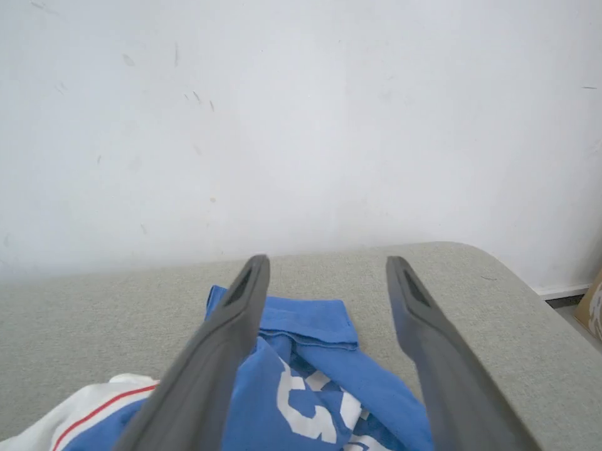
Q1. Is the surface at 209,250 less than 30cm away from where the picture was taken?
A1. No.

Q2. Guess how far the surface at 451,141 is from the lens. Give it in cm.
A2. It's about 51cm away.

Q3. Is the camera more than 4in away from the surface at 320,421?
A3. Yes.

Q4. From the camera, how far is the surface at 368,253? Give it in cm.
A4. Estimated at 45cm.

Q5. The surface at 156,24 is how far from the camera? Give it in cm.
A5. 40cm or so.

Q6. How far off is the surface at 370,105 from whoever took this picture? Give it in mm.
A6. The depth is 470mm.

